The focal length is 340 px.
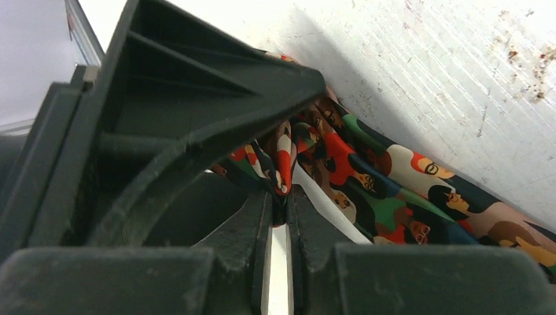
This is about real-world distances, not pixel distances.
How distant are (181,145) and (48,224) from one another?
0.107ft

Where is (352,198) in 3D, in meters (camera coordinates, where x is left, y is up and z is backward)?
(-0.033, -0.018, -0.148)

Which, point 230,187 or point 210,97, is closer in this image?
point 210,97

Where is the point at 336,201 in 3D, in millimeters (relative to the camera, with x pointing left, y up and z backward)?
(-27, -20, -157)

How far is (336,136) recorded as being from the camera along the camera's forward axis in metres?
0.149

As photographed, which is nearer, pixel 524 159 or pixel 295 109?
pixel 524 159

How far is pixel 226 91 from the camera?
11.9cm

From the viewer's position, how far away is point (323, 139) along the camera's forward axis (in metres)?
0.154

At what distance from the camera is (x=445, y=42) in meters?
0.106

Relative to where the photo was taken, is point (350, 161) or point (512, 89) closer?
point (512, 89)

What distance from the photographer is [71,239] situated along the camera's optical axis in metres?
0.067

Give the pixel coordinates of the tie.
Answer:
(395, 188)

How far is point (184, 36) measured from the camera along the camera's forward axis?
0.413 ft

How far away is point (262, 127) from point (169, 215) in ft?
0.302

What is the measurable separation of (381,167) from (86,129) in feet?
0.339

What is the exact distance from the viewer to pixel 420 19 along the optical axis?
11.1 centimetres

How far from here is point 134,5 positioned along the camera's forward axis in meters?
0.108

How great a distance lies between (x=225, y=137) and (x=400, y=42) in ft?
0.233
